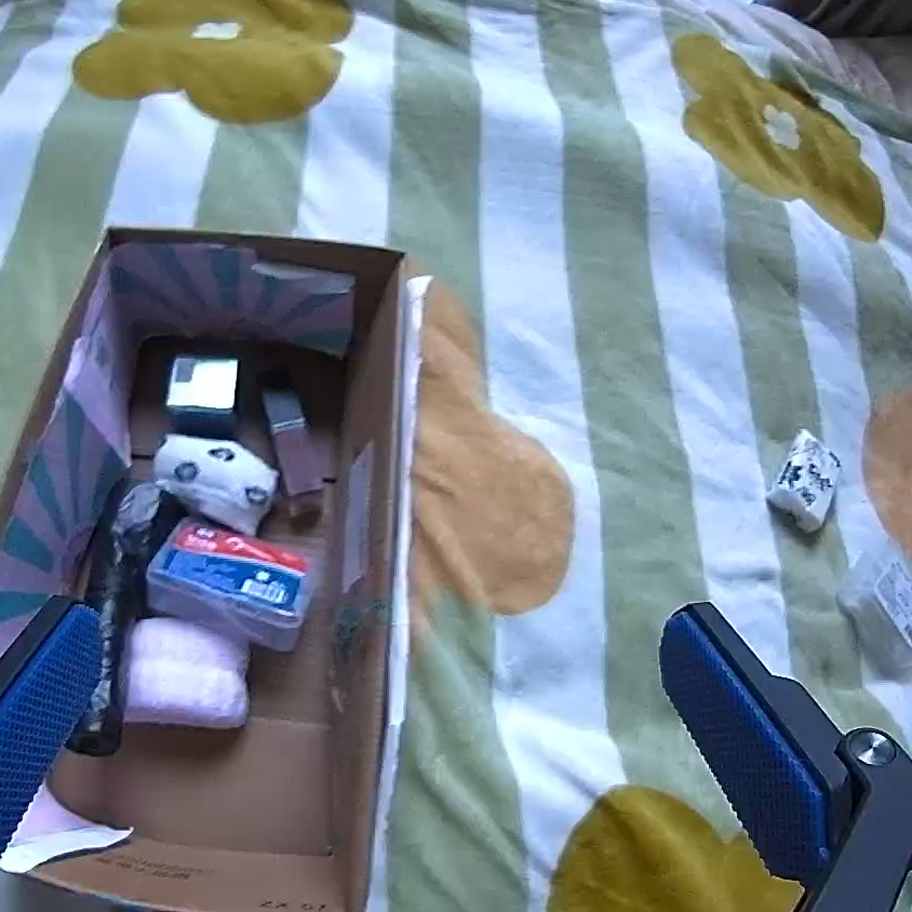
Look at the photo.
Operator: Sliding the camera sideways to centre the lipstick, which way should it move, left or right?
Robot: left
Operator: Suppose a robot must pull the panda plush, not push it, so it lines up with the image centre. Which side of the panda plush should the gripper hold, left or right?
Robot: right
